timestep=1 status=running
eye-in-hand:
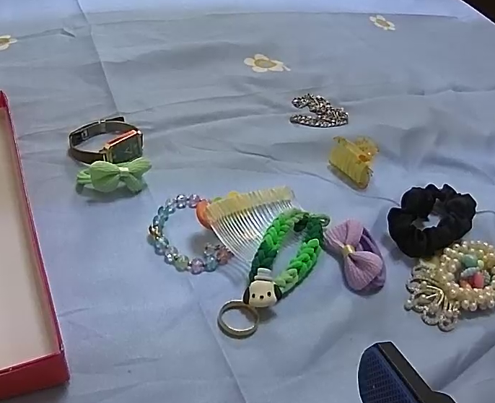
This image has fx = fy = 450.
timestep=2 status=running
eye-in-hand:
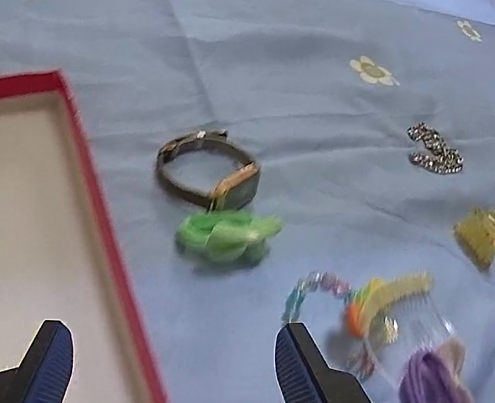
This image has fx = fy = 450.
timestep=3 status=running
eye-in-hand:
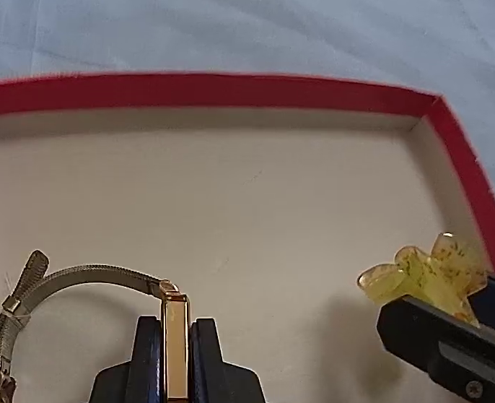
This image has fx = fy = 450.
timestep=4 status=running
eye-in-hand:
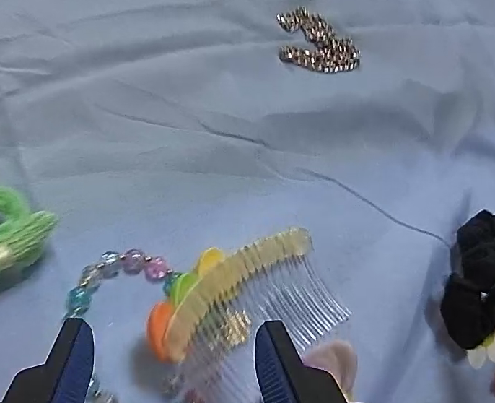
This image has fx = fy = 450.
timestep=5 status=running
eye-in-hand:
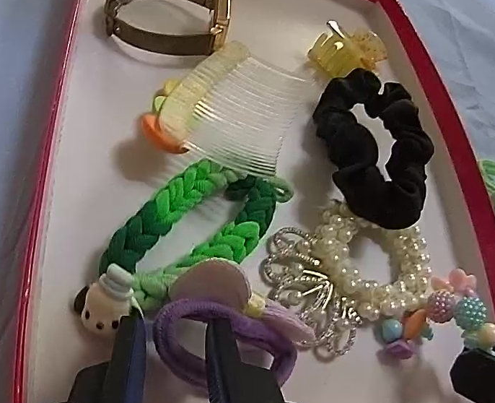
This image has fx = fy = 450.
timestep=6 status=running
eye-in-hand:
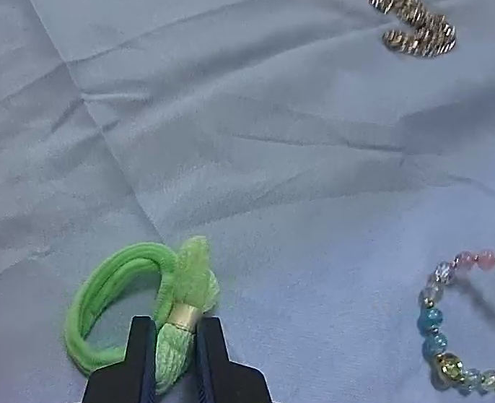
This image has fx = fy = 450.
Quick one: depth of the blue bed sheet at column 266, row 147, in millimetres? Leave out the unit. 170
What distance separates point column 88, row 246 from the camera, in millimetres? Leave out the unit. 137
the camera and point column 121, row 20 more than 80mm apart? Yes
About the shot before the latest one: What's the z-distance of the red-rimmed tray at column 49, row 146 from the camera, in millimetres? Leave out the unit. 136
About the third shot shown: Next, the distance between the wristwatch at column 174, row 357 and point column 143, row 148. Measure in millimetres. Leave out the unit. 85
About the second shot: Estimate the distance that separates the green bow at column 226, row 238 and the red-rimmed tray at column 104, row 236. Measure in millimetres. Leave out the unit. 61
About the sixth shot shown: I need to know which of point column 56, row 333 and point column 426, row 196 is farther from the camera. point column 426, row 196
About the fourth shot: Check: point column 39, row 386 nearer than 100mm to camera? Yes
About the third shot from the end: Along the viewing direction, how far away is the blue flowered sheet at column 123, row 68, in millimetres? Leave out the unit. 205
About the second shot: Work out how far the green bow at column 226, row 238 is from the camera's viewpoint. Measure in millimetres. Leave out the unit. 225
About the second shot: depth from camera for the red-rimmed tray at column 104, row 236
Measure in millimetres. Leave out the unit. 208
